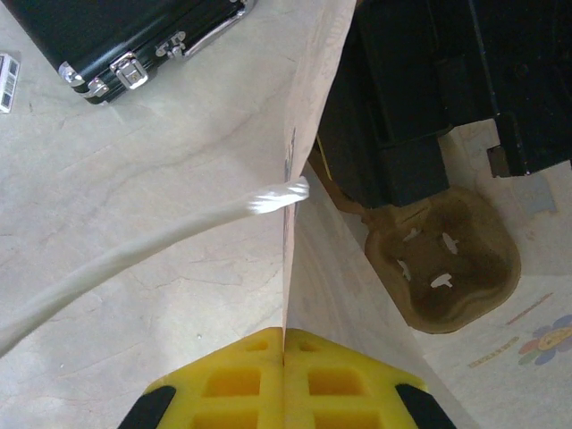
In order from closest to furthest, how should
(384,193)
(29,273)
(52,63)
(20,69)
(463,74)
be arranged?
(463,74) → (384,193) → (52,63) → (29,273) → (20,69)

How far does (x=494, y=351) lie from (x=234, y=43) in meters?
0.412

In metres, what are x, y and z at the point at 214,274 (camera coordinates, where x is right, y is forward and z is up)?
(-0.067, 0.350, -0.059)

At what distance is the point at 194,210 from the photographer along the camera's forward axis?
359 millimetres

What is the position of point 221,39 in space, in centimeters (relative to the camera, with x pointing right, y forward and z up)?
(-6.6, 38.7, 19.5)

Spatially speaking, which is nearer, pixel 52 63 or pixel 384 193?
pixel 384 193

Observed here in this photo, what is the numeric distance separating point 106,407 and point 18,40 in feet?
1.343

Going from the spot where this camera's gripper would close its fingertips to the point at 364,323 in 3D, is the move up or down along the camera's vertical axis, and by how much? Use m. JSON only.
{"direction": "down", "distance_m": 0.067}

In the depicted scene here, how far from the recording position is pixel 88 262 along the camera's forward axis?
1.162 feet

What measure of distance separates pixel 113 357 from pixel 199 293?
10.4 centimetres

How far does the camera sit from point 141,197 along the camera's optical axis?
14.30 inches

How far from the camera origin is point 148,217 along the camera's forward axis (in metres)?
0.360

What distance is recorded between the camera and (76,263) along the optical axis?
35.5 cm

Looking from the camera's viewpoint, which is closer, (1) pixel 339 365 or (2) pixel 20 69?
(1) pixel 339 365

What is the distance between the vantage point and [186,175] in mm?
365

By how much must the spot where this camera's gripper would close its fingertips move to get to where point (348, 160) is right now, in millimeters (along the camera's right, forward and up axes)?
(25, 40, 56)

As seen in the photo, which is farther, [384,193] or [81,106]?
[81,106]

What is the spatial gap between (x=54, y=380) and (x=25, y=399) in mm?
31

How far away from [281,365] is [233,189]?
0.300 m

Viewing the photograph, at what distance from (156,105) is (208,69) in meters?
0.069

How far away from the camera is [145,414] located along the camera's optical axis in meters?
0.057

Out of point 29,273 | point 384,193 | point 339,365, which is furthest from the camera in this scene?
point 29,273

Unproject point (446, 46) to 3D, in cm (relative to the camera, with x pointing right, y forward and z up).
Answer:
(4.7, 9.9, 4.8)

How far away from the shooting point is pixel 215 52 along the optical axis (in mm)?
385

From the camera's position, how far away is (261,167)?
36.4cm

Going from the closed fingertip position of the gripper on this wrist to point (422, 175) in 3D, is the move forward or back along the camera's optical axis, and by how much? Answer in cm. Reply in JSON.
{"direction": "forward", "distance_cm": 2.1}

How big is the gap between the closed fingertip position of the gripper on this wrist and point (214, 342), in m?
0.271
